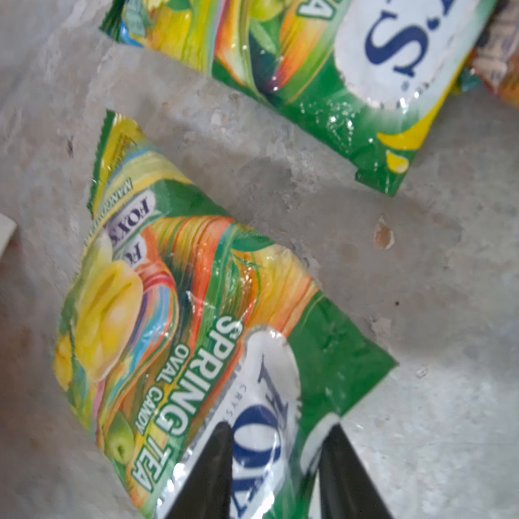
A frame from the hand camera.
How far forward, along the gripper's axis, is the green packet located at column 202, row 334 from the tips of the jaws?
approx. 2.1 centimeters

I'd like to know the vertical offset, gripper frame, from my fingers' line to the green packet located at column 202, row 334.
up: 2.0 centimeters

What's the left-right separation from the fingertips to the green packet located at column 202, row 334?
left: 2.3 centimeters

